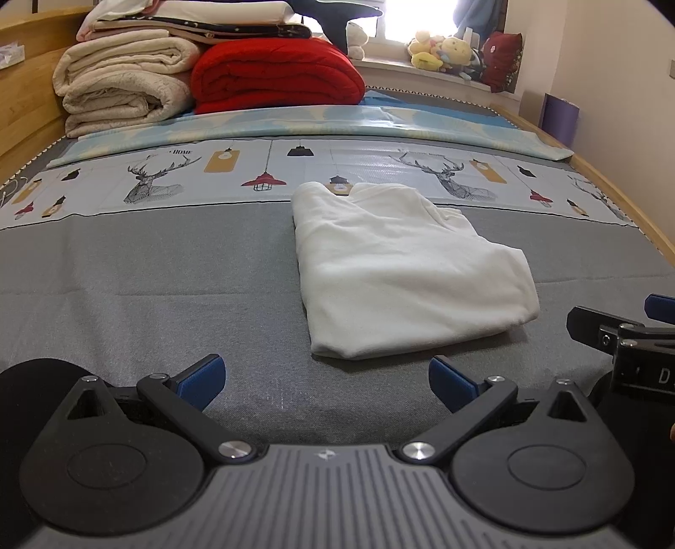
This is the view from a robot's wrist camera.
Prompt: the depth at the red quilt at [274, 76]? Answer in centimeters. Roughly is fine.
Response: around 83 cm

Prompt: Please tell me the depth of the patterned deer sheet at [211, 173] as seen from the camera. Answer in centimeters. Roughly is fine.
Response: around 56 cm

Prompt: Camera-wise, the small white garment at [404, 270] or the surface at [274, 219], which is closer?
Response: the small white garment at [404, 270]

